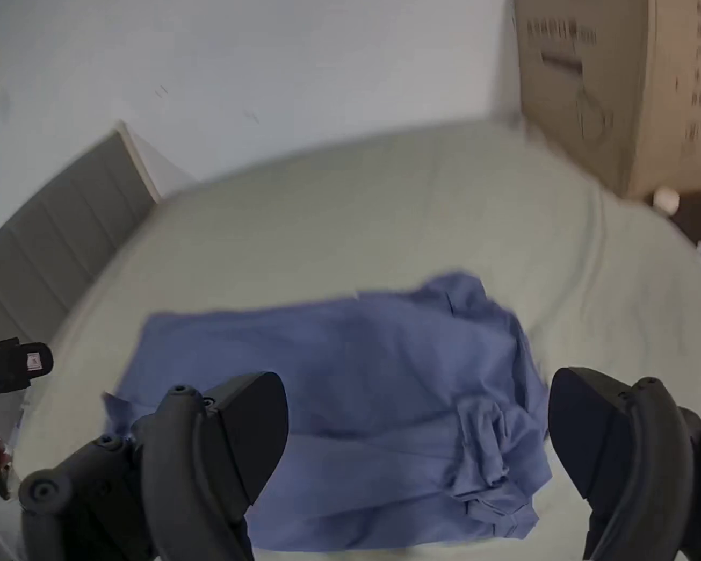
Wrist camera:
Checking: how far is the spot at <626, 324> from my camera right now?
Approximately 25.9 centimeters

Checking: how far is the spot at <401, 71> from my camera right now?
Approximately 78.4 centimeters

Checking: how far is the spot at <533, 345> from my camera right now?
Approximately 29.6 centimeters

